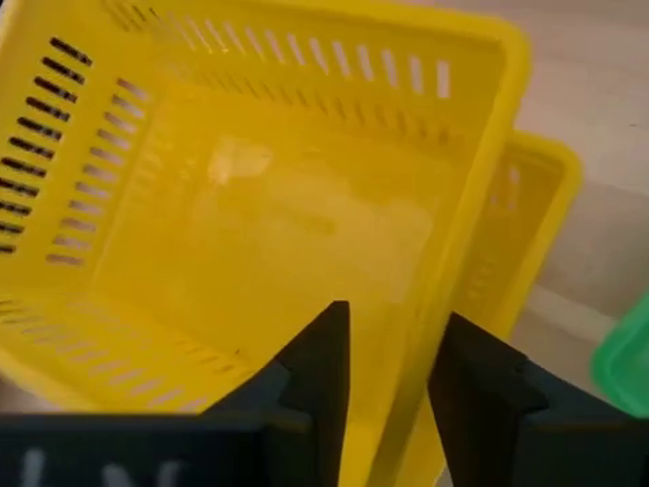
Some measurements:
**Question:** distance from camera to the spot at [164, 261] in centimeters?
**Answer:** around 17.4 cm

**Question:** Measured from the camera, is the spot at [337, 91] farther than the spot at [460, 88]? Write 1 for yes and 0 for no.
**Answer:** 1

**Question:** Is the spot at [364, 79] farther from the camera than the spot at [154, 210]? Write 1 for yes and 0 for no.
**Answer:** 0

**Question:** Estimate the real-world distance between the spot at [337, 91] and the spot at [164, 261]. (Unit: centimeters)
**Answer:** around 9.4 cm

